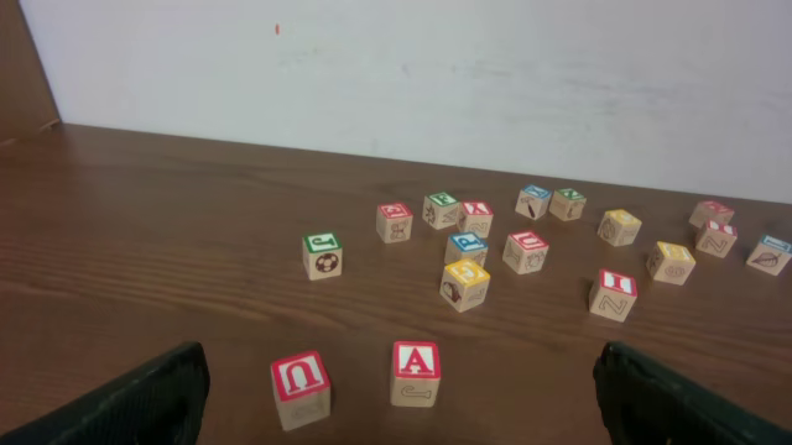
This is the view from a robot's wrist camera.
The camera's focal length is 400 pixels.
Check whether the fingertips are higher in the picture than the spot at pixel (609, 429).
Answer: Yes.
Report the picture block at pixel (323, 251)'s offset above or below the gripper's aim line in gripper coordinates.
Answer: Down: 0.107 metres.
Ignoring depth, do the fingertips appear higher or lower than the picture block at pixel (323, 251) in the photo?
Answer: Lower.
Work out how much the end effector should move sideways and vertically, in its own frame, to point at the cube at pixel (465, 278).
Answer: Right: 0.057 metres, then down: 0.121 metres.
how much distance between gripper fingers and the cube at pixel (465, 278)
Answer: Approximately 0.254 metres.
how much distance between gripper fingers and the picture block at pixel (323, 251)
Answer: Approximately 0.269 metres.
